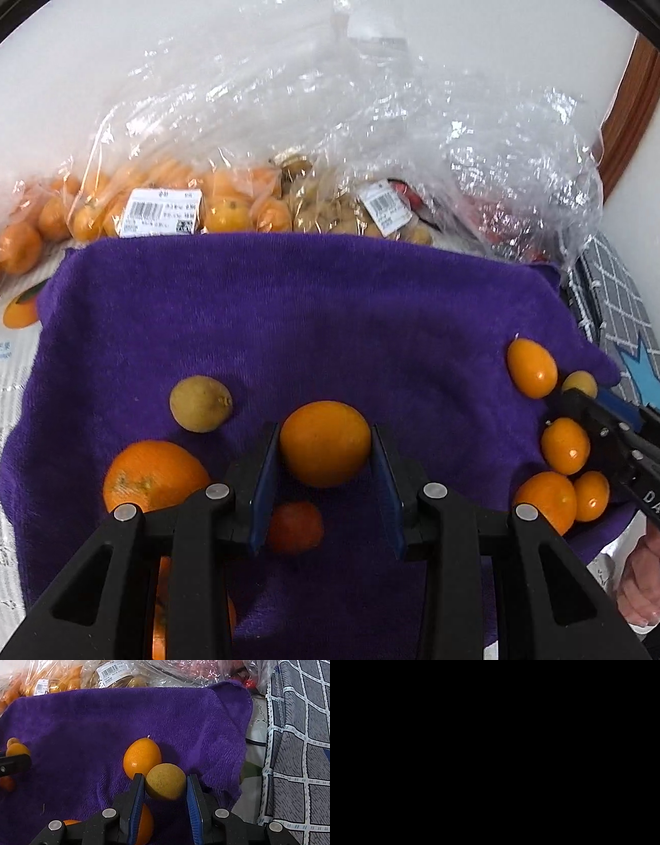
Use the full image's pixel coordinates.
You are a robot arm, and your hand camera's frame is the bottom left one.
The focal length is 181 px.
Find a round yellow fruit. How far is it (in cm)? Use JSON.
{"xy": [165, 786], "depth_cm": 10.9}
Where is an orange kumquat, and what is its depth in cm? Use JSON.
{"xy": [141, 758], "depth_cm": 13.7}
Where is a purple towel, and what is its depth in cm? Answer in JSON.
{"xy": [103, 724], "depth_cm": 20.4}
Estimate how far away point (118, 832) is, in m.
0.069
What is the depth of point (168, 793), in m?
0.108
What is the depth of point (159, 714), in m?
0.190
